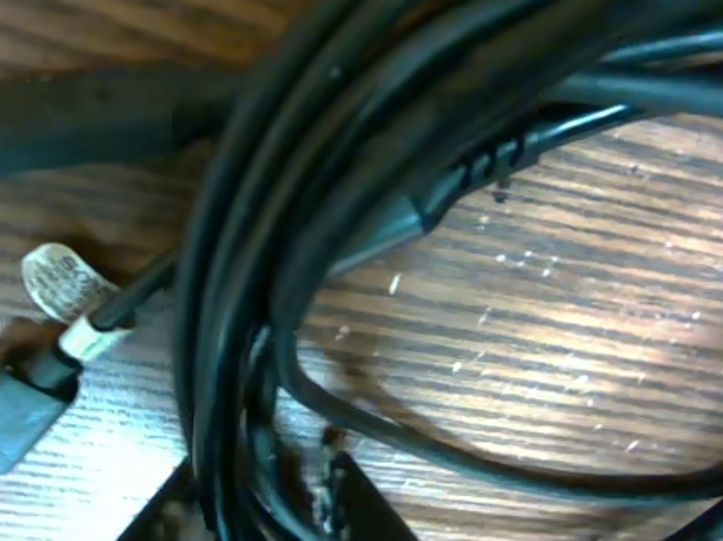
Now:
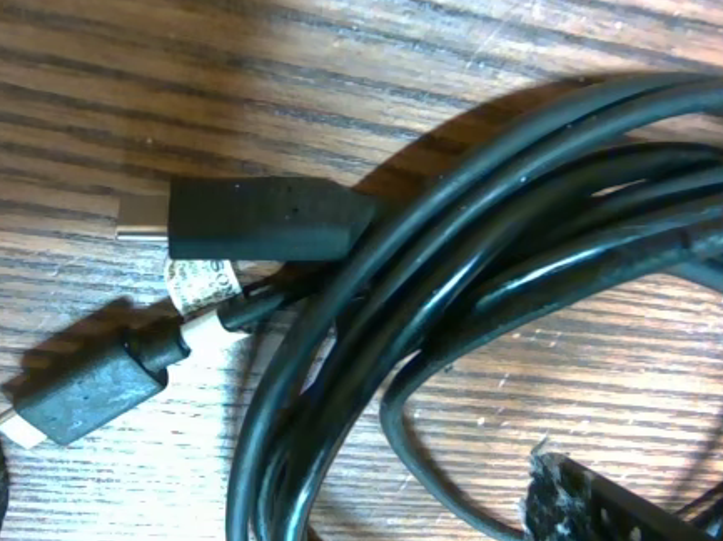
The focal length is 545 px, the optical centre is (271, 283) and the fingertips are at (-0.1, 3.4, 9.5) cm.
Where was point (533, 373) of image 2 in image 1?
[520, 308]
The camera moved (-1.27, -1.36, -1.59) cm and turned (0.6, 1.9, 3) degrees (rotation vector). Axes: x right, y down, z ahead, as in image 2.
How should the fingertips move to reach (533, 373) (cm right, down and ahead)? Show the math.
In image 1: (520, 308)
Lens distortion: small
Without the rotation = (520, 308) rotated by (-0.6, -1.9, -3) degrees = (500, 301)
Parallax in y = 301 − 373 = -72 px
Pixels from centre = 301 − 283 = 18 px
Depth = (focal length × move down − pixels from centre × move ahead) / parallax = (545 × (-1.36) − 18 × (-1.59)) / (-72) = (-741.2 − (-28.62)) / (-72) = -712.58 / (-72) = 9.9 cm
Right of the camera = (x − centre x) × depth / focal length = (533 − 271) × 9.9 / 545 = 4.8 cm
Down from the camera = (y − centre y) × depth / focal length = (373 − 283) × 9.9 / 545 = 1.6 cm
Offset = (right, down, depth) − fingertips = (4.8, 1.6, 9.9) − (-0.1, 3.4, 9.5) = (4.9, -1.8, 0.4) cm
Would closing now pinch that exact spot? maybe
